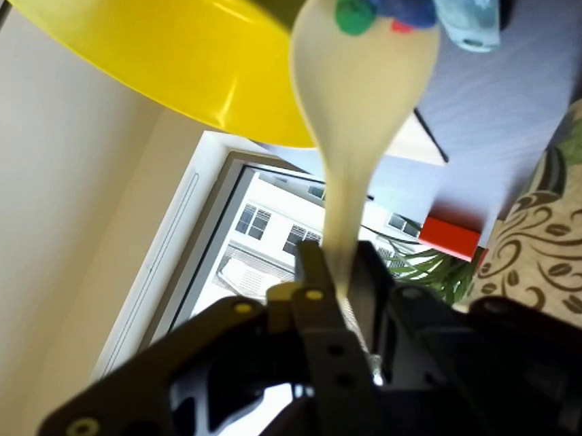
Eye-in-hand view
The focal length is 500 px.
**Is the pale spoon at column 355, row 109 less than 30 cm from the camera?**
yes

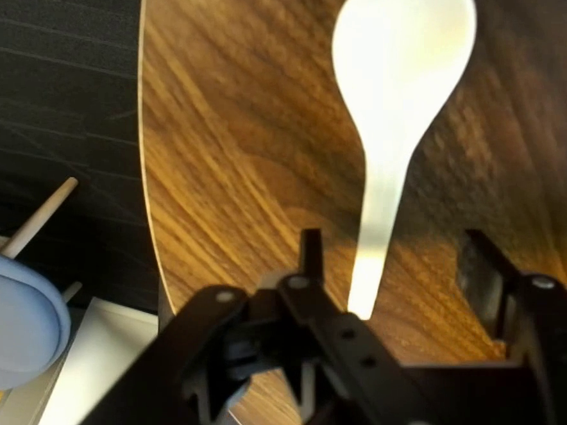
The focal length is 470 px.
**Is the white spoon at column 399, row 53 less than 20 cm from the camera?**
yes

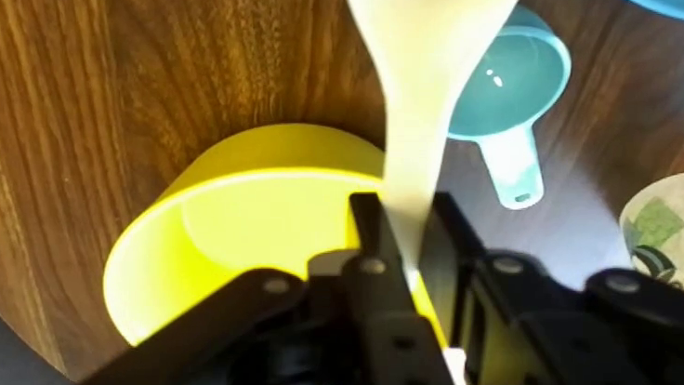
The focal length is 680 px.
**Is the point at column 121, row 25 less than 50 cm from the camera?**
yes

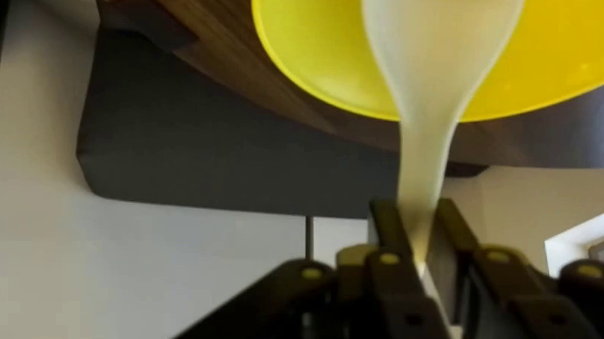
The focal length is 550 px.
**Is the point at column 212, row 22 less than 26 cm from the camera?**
no

